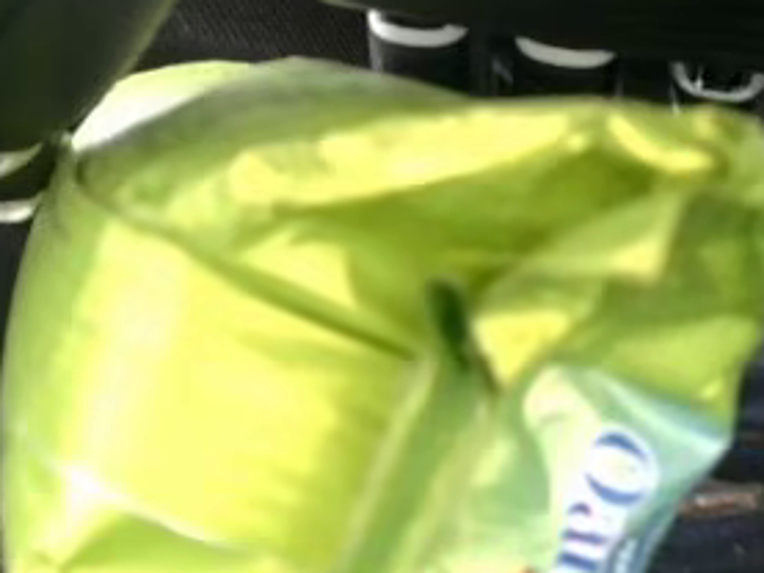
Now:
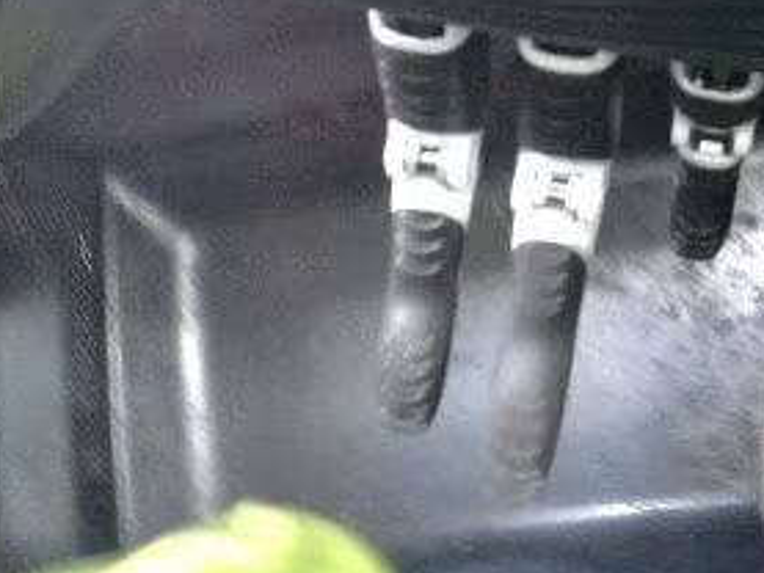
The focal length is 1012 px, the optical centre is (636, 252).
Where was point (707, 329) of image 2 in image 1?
out of view
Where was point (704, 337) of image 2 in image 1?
out of view
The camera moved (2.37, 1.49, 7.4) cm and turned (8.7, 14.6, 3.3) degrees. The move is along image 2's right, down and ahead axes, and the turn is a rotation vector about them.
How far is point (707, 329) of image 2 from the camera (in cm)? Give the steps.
In image 1: out of view, so can't triangulate
Depth ~ 37.5 cm
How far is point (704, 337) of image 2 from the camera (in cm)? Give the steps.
In image 1: out of view, so can't triangulate
Depth ~ 37.4 cm
